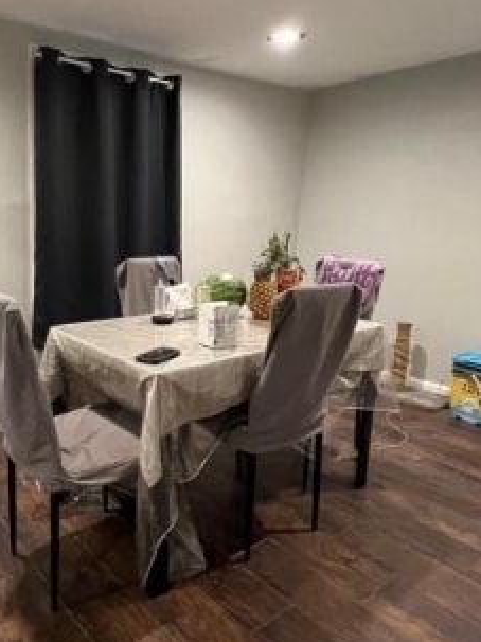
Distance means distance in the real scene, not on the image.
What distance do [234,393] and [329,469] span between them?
1188 mm

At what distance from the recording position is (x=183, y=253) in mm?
3830

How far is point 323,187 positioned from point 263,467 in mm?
2731

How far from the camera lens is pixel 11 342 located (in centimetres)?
133

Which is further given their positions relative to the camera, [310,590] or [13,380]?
[310,590]

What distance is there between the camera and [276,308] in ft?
5.42

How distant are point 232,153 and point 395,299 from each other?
1692mm

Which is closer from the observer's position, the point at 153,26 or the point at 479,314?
the point at 153,26

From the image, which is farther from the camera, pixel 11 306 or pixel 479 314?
pixel 479 314

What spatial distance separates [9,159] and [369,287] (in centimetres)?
209

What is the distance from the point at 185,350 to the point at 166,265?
3.35ft

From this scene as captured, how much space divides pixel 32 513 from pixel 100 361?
86 cm

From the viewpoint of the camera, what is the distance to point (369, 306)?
9.39 feet

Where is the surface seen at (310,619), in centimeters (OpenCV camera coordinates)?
(21, 97, 171)

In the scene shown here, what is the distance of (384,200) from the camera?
420cm

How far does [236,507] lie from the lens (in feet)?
7.60

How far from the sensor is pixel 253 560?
6.41ft

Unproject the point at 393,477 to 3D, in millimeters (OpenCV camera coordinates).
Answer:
(731, 791, 2737)

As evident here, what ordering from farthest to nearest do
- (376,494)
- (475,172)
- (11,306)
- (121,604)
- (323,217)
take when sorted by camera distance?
(323,217), (475,172), (376,494), (121,604), (11,306)

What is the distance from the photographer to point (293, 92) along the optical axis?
4466 mm

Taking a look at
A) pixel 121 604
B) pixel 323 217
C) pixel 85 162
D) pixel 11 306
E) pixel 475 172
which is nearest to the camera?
pixel 11 306

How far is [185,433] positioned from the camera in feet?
5.68

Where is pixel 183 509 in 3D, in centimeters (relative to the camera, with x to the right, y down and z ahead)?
(-22, 67, 180)
